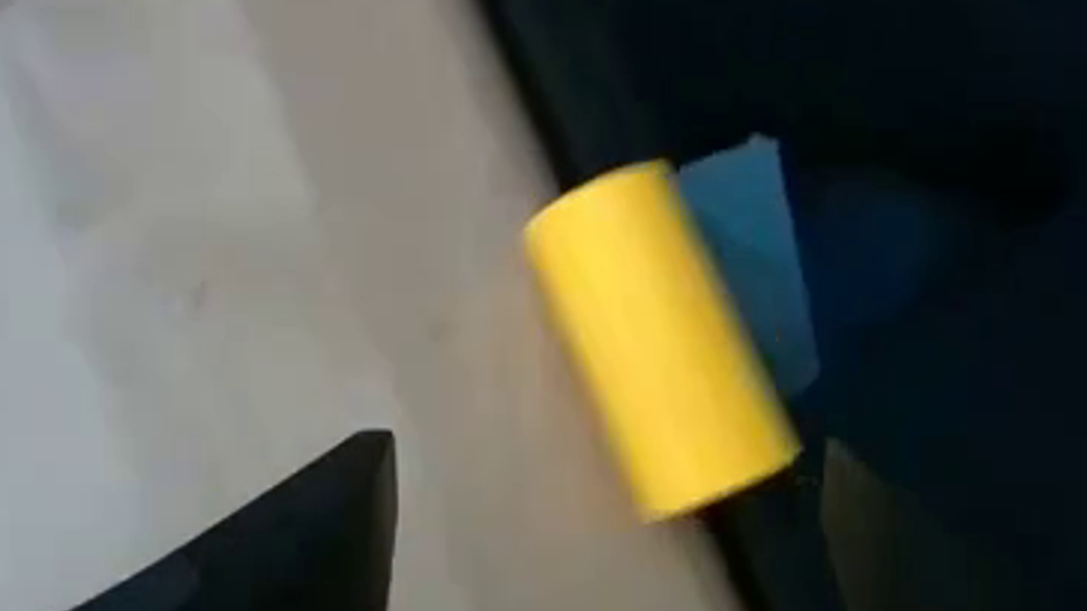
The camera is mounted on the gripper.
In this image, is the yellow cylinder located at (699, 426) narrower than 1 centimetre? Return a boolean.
False
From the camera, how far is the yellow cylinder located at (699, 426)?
6.9 inches
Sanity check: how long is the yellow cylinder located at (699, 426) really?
2.4 inches
